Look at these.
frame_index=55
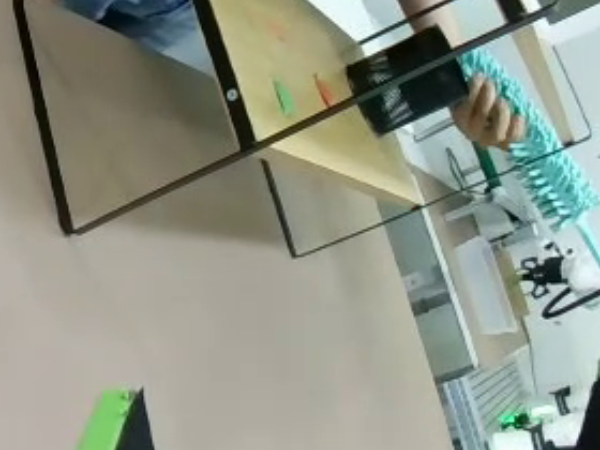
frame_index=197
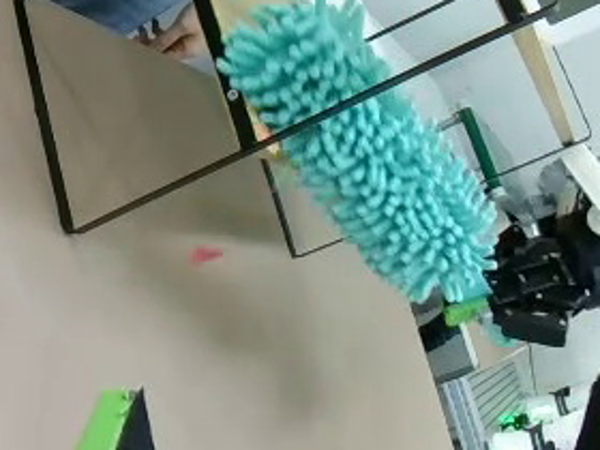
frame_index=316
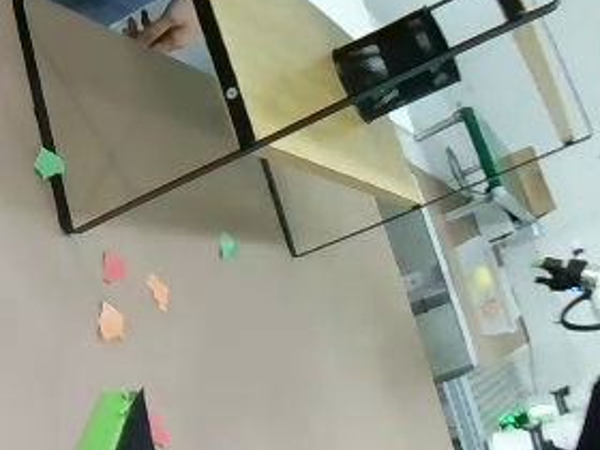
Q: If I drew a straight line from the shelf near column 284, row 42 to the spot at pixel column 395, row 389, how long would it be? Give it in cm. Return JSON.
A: {"value_cm": 63.8}
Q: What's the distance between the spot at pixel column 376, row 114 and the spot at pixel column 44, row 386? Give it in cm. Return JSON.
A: {"value_cm": 44.7}
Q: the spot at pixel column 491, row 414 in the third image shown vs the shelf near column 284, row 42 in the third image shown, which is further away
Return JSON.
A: {"value": "spot at pixel column 491, row 414 in the third image shown"}
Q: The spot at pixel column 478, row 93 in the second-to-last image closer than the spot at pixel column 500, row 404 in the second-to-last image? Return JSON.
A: {"value": false}
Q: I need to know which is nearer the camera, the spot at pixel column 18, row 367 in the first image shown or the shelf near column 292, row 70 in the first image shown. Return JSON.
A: {"value": "spot at pixel column 18, row 367 in the first image shown"}
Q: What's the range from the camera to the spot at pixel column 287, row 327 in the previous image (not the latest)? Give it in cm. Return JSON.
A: {"value_cm": 84.5}
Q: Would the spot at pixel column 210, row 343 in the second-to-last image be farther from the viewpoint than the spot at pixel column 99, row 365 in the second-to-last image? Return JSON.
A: {"value": true}
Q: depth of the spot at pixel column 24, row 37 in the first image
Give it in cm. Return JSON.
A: {"value_cm": 57.4}
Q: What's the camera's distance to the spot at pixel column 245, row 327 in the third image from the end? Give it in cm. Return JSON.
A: {"value_cm": 74.9}
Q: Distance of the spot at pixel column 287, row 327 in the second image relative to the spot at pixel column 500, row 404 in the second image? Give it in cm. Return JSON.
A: {"value_cm": 143.6}
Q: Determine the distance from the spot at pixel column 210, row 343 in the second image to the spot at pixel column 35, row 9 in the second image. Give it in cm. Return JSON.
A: {"value_cm": 32.9}
